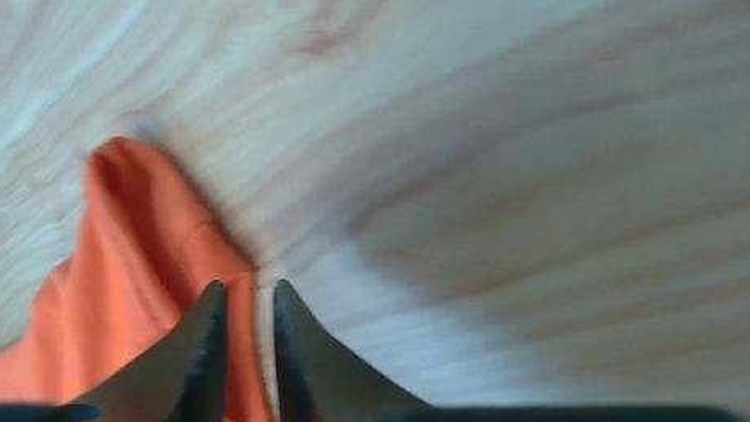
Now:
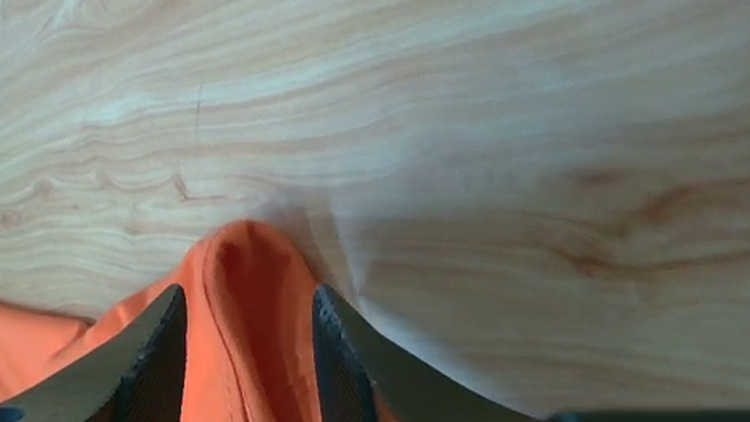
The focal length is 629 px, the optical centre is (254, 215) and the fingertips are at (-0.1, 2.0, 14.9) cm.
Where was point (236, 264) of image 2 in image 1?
[114, 173]
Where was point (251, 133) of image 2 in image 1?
[114, 77]
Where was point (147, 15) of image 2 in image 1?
[31, 24]
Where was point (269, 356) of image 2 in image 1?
[152, 238]
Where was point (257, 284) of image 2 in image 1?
[133, 184]
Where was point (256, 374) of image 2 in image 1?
[143, 255]
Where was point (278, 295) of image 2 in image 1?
[152, 190]
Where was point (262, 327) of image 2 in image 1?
[144, 217]
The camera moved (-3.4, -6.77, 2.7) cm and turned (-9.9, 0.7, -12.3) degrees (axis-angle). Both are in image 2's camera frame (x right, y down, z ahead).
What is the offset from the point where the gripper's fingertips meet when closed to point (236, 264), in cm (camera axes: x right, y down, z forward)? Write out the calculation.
In image 1: (114, 173)
Lens distortion: small
With the camera's turn undone = (114, 173) rotated by (9.9, -0.7, 12.3) degrees = (126, 31)
Shift in y = 31 − 264 = -233 px
Pixels from centre = 31 − 215 = -184 px
Depth = (focal length × move down − pixels from centre × move ahead) ÷ shift = (629 × (-6.77) − (-184) × 2.7) ÷ (-233) = (-4258.33 − (-496.8)) ÷ (-233) = -3761.53 ÷ (-233) = 16.1 cm
Right of the camera = (x − centre x) × depth ÷ focal length = (236 − 254) × 16.1 ÷ 629 = -0.5 cm
Down from the camera = (y − centre y) × depth ÷ focal length = (264 − 215) × 16.1 ÷ 629 = 1.3 cm
Offset = (right, down, depth) − fingertips = (-0.5, 1.3, 16.1) − (-0.1, 2.0, 14.9) = (-0.4, -0.7, 1.2) cm
Is that point where the fingertips would close? maybe
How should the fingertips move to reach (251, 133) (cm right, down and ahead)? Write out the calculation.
In image 1: (114, 77)
Lens distortion: small
With the camera's turn undone = (114, 77) rotated by (9.9, -0.7, 12.3) degrees = (144, -72)
Shift in y = -72 − 133 = -205 px
Pixels from centre = -72 − 215 = -287 px
Depth = (focal length × move down − pixels from centre × move ahead) ÷ shift = (629 × (-6.77) − (-287) × 2.7) ÷ (-205) = (-4258.33 − (-774.9)) ÷ (-205) = -3483.43 ÷ (-205) = 17.0 cm
Right of the camera = (x − centre x) × depth ÷ focal length = (251 − 254) × 17.0 ÷ 629 = -0.1 cm
Down from the camera = (y − centre y) × depth ÷ focal length = (133 − 215) × 17.0 ÷ 629 = -2.2 cm
Offset = (right, down, depth) − fingertips = (-0.1, -2.2, 17.0) − (-0.1, 2.0, 14.9) = (0.0, -4.2, 2.1) cm
Is that point where the fingertips would close? no
